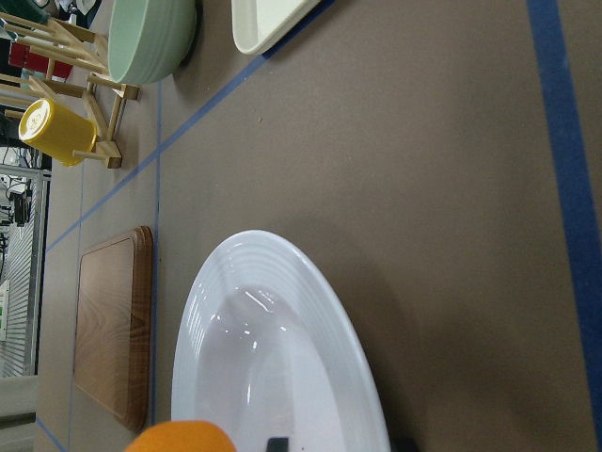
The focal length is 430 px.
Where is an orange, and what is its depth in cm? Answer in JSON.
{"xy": [181, 435], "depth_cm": 21.4}
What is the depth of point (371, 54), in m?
0.23
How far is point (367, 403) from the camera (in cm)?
15.2
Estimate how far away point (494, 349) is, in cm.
16.3
